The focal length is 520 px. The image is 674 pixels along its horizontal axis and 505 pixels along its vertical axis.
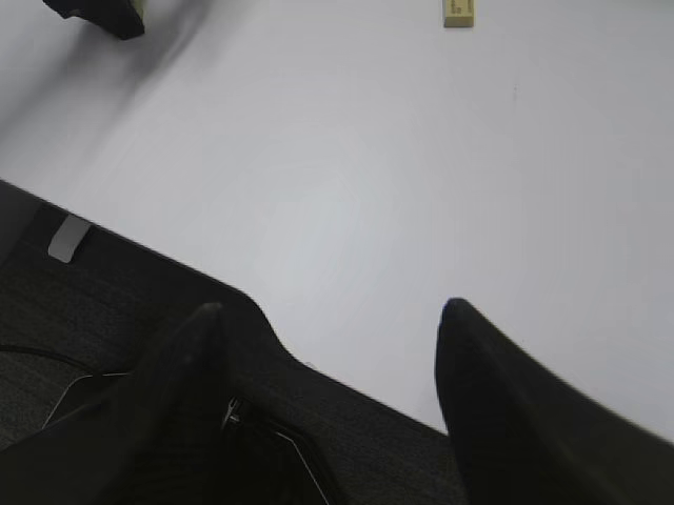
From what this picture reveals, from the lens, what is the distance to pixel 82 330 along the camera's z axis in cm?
102.2

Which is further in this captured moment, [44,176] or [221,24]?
[221,24]

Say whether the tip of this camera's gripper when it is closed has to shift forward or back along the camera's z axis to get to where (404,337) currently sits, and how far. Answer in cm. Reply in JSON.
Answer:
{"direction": "forward", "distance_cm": 19.7}

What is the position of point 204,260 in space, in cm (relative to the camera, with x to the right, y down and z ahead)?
(-9.0, 1.9, 34.7)

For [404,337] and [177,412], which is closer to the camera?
[177,412]

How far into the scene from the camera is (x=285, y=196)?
14.10 inches

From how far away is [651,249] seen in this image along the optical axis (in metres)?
0.325

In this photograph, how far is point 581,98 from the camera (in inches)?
14.47

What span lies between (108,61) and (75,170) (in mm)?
97

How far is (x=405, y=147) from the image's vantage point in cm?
36.4

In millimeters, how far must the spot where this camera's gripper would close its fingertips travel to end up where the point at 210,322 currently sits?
30

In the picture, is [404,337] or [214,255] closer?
[404,337]

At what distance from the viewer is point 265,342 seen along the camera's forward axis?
0.990m

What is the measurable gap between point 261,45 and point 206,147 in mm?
96

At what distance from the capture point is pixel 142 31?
1.362 feet

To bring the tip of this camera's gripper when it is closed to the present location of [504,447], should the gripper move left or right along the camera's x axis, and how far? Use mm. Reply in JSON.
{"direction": "right", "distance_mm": 27}

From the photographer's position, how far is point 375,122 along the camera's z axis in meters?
0.373

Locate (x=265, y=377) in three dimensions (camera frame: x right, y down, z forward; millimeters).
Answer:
(-137, 270, 968)

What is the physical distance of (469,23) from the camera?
39.4cm

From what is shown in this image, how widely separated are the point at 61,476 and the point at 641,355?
32.3 centimetres

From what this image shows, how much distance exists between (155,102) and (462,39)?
238mm

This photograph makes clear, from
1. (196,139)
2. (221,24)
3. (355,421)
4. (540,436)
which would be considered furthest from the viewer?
(355,421)

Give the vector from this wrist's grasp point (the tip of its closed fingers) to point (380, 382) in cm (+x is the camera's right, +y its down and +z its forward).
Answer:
(2.6, 6.4, 18.9)

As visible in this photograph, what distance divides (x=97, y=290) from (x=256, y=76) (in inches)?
32.04

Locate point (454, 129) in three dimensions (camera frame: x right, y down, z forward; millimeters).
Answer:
(81, -73, 366)

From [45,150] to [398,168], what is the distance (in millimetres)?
261

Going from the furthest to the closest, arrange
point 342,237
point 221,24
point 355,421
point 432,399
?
1. point 355,421
2. point 221,24
3. point 342,237
4. point 432,399
